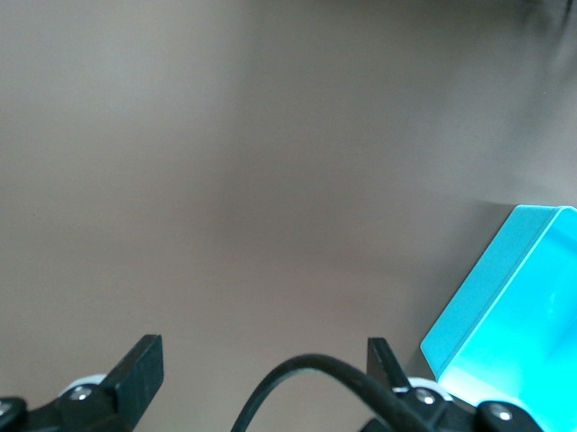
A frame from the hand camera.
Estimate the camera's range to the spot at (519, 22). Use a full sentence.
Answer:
From where the picture was taken, the spot at (519, 22) is about 50.8 centimetres away.
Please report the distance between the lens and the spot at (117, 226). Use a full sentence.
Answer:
Relative to the camera, the spot at (117, 226) sits at a depth of 54.8 centimetres.
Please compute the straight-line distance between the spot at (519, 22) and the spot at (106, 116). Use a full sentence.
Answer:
The Euclidean distance from the spot at (519, 22) to the spot at (106, 116) measures 62.8 centimetres.
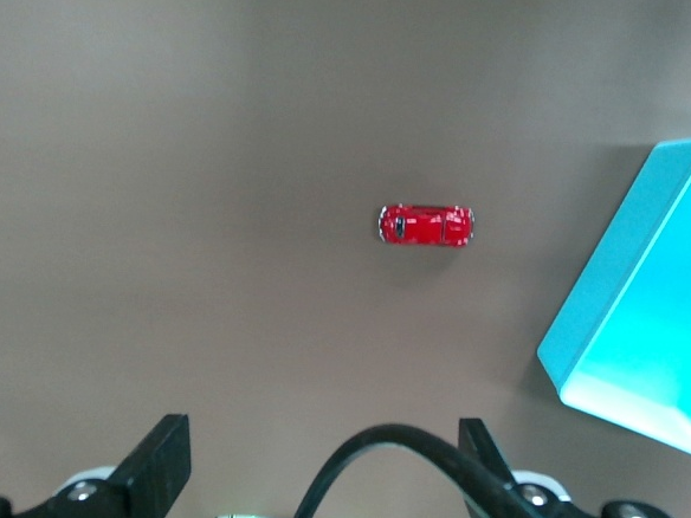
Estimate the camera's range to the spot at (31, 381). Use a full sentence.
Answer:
From where the picture was taken, the spot at (31, 381) is about 58.7 centimetres away.
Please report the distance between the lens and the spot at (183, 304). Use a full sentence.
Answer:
Relative to the camera, the spot at (183, 304) sits at a depth of 54.6 centimetres.
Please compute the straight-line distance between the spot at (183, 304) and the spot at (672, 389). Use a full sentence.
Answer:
The Euclidean distance from the spot at (183, 304) to the spot at (672, 389) measures 59.7 centimetres.
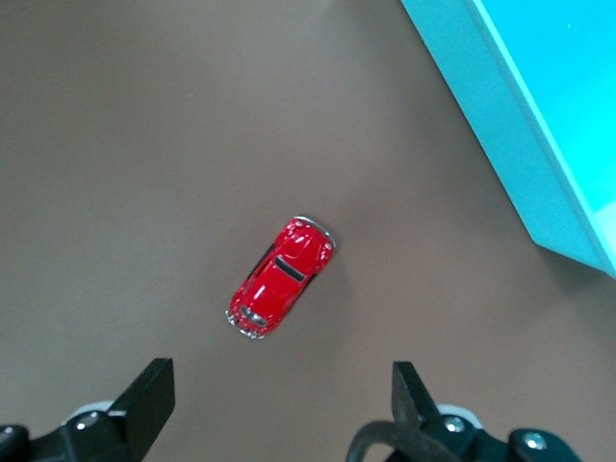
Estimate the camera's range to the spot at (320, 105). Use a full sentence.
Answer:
From where the picture was taken, the spot at (320, 105) is about 28.1 centimetres away.
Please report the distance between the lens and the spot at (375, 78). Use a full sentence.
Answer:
Relative to the camera, the spot at (375, 78) sits at a depth of 27.9 centimetres.
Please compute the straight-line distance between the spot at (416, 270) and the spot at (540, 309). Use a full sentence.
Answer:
The Euclidean distance from the spot at (416, 270) to the spot at (540, 309) measures 10.9 centimetres.
